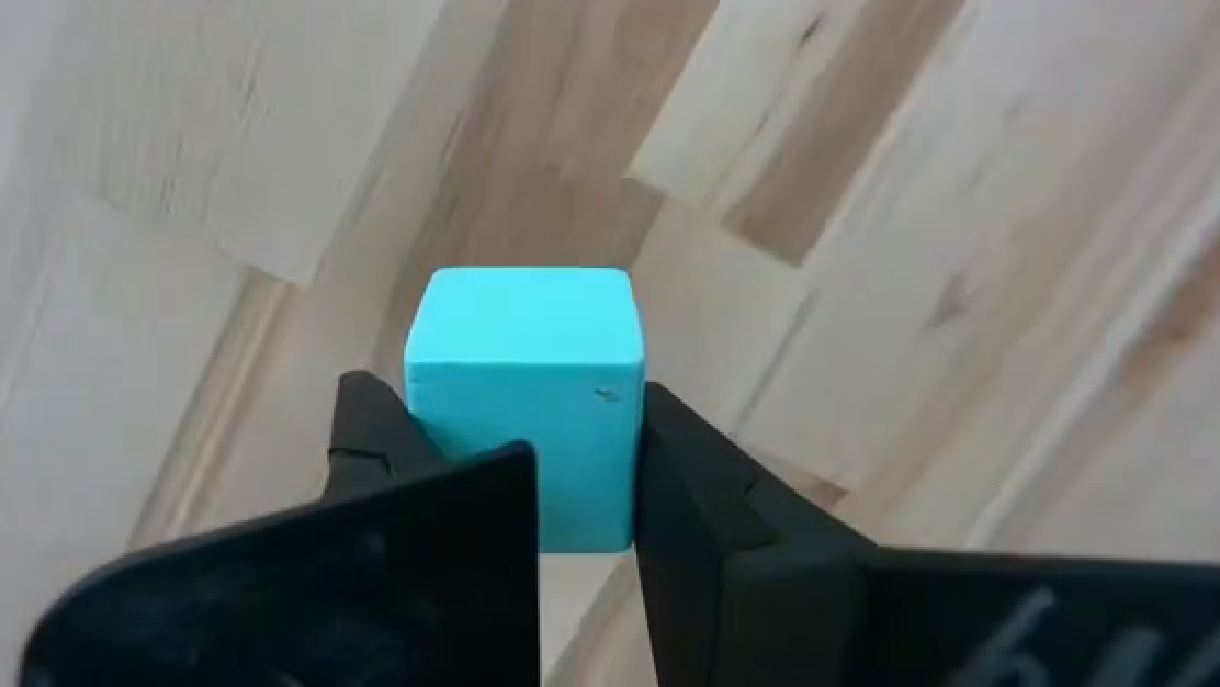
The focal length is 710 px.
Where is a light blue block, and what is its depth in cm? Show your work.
Pixel: (523, 356)
Edges: (409, 409), (641, 409)
Span in pixels = 641 − 409 = 232 px
Physical span ≈ 2.9 cm
Distance from the camera = focal length × physical span ÷ span in pixels = 710 × 2.9 ÷ 232 = 8.9 cm
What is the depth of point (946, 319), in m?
0.16
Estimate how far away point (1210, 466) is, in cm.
18.3
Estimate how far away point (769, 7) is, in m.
0.13
